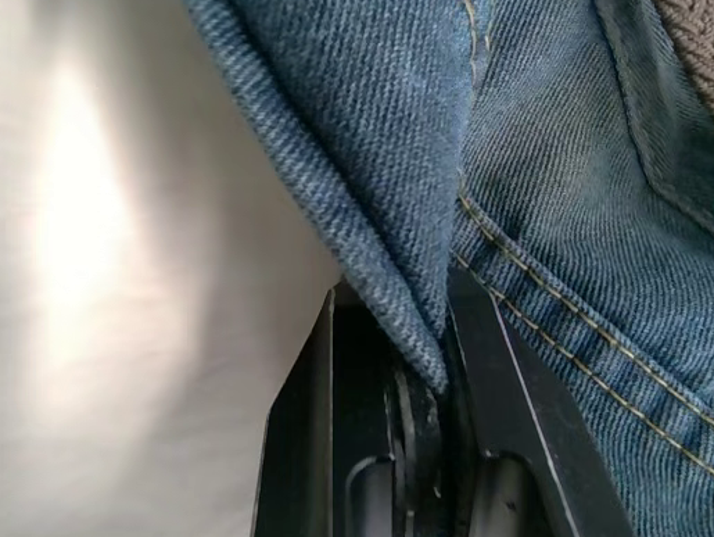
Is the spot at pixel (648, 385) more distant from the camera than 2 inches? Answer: yes
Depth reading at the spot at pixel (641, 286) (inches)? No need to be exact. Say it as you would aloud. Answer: four inches
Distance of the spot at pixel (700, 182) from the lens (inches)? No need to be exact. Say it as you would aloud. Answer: four inches
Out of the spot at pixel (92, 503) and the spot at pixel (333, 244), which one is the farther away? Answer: the spot at pixel (92, 503)
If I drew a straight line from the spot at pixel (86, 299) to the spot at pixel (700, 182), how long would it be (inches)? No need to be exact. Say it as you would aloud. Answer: five inches
